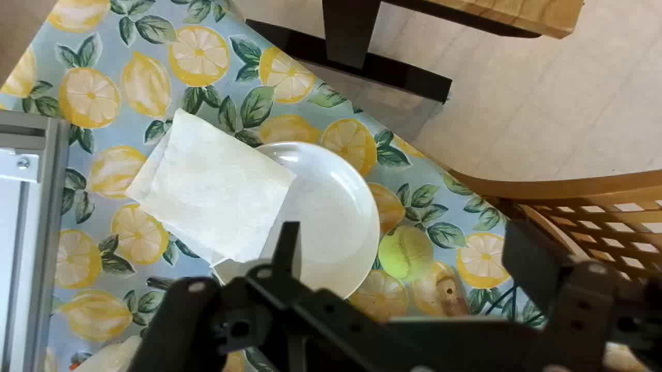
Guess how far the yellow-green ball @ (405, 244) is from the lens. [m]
0.50
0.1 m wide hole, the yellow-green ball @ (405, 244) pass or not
Yes
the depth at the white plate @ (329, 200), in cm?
49
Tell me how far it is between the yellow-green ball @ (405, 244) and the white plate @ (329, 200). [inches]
5
